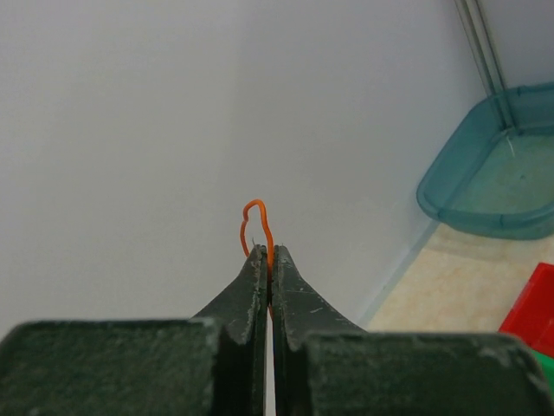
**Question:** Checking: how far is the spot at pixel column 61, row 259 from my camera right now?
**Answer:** 417 millimetres.

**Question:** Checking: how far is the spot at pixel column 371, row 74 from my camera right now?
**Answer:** 629 millimetres.

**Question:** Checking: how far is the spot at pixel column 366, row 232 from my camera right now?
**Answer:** 678 millimetres.

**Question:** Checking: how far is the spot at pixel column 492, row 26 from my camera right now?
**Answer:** 732 millimetres.

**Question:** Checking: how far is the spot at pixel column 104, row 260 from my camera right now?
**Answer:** 442 millimetres.

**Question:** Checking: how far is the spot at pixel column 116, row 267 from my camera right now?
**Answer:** 451 millimetres.

